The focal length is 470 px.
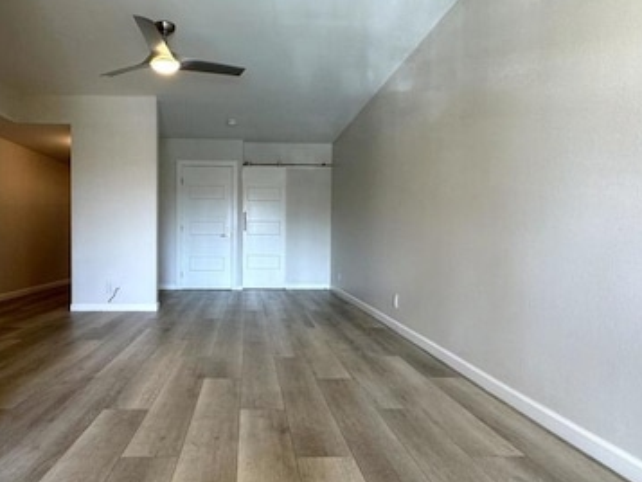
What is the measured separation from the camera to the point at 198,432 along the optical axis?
179cm

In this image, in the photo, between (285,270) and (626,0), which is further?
(285,270)

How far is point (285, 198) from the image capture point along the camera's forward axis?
24.2ft

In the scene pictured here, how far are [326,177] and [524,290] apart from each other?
5.49 metres

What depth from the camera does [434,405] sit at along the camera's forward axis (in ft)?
7.42

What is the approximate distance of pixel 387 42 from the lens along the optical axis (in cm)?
368

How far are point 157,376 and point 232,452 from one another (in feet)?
3.52

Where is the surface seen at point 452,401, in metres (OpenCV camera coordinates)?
(0.60, 0.77, 2.32)

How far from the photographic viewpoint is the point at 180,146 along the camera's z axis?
22.4 feet

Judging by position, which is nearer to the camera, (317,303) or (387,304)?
(387,304)

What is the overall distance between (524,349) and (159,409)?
166 centimetres

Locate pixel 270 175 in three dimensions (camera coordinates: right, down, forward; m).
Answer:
(-0.85, -1.01, 7.33)

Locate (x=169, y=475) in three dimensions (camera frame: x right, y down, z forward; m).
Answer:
(-0.50, 0.77, 1.45)

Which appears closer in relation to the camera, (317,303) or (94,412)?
(94,412)

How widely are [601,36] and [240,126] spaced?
4912 millimetres

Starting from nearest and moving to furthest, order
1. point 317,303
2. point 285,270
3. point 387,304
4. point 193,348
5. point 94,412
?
point 94,412 < point 193,348 < point 387,304 < point 317,303 < point 285,270

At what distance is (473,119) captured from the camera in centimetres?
273

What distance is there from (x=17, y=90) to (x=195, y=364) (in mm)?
3633

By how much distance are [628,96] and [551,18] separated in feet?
1.97

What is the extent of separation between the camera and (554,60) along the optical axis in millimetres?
2064

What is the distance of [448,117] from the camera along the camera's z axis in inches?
121

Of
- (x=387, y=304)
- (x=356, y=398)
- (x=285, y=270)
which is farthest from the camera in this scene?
(x=285, y=270)

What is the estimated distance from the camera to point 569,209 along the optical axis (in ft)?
6.40
